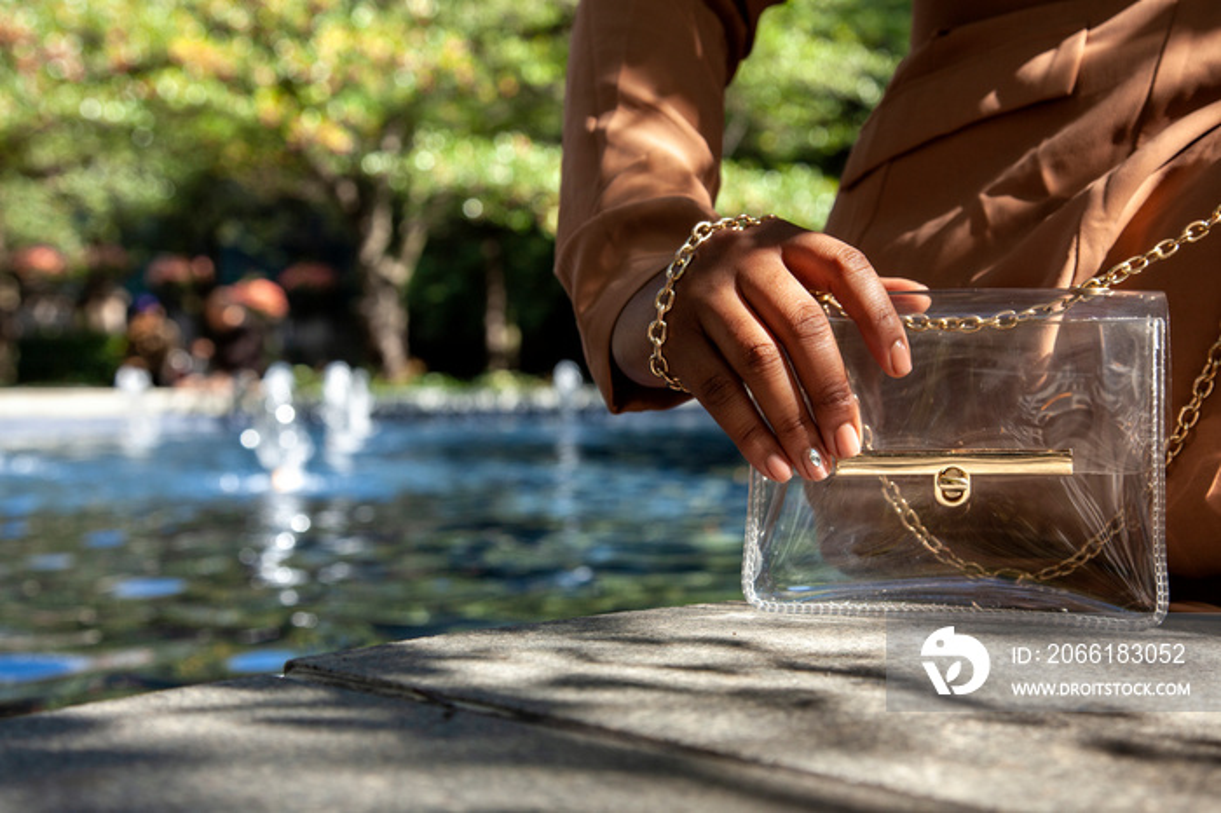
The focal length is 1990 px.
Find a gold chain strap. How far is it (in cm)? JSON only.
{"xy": [674, 278], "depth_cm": 88.0}
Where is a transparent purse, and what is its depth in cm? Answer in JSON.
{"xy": [988, 468], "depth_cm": 93.5}
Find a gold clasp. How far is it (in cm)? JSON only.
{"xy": [956, 468], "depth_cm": 93.7}
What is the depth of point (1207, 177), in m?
0.960
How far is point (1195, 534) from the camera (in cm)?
96.7
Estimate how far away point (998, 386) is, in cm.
93.1
